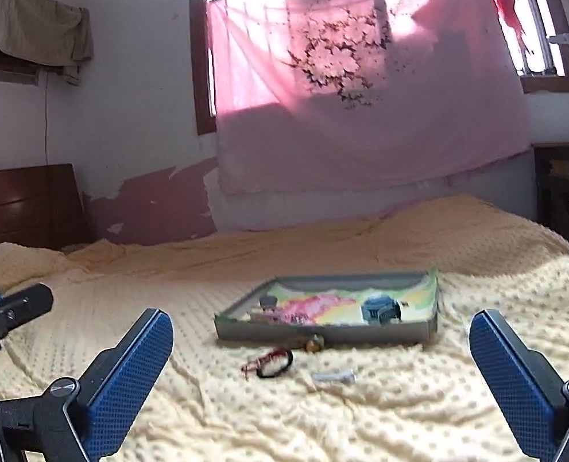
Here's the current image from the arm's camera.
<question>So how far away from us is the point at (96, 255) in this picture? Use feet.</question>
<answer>4.8</answer>
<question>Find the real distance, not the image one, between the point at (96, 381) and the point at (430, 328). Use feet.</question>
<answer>1.5</answer>
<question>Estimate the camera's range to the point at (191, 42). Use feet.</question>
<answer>4.9</answer>
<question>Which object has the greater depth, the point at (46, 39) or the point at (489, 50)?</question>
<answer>point at (46, 39)</answer>
